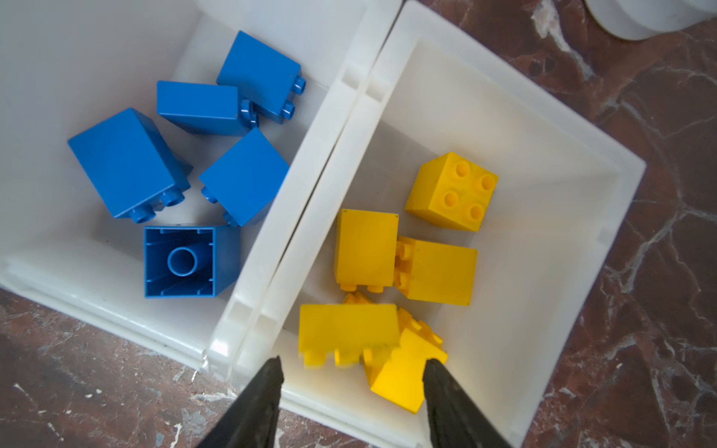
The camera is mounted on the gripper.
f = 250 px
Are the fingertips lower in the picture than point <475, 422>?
No.
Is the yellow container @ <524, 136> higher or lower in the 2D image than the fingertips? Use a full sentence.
The yellow container @ <524, 136> is higher in the 2D image.
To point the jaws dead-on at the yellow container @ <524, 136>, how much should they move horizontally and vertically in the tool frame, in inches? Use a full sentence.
In the tool frame, pointing the fingers straight at the yellow container @ <524, 136> calls for a shift of 3.2in to the right and 2.7in up.
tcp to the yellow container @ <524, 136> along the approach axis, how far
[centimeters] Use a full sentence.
Counting only the direction the gripper points, the yellow container @ <524, 136> is ahead of the jaw tips by 5.7cm.
